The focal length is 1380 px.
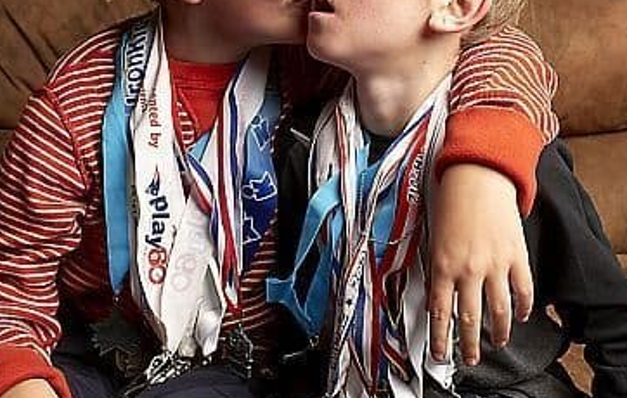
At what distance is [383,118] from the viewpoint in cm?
131

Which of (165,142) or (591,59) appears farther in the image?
(591,59)

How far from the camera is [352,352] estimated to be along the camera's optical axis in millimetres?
1302

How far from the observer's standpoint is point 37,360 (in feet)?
4.35

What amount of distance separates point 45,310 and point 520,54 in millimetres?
543

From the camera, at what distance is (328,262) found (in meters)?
1.33

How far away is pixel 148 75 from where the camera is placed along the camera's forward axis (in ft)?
4.53

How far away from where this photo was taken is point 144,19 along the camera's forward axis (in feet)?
4.74

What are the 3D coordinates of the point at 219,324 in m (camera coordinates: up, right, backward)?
(-0.13, -0.10, -1.40)

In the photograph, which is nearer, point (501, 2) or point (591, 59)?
point (501, 2)

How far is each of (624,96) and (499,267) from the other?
1.14m

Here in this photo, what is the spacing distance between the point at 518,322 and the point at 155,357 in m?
0.37

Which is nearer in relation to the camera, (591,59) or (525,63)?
(525,63)

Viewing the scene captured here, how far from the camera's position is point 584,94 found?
2189mm

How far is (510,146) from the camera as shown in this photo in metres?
1.17

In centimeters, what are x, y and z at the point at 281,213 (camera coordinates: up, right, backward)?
(-2, -3, -142)

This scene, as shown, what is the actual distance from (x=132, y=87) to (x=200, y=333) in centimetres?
26

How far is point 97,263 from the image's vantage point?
146 centimetres

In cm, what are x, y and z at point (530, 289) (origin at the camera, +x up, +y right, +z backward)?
(-8, 18, -116)

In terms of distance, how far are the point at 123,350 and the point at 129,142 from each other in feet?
0.73

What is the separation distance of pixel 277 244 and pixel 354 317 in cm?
17
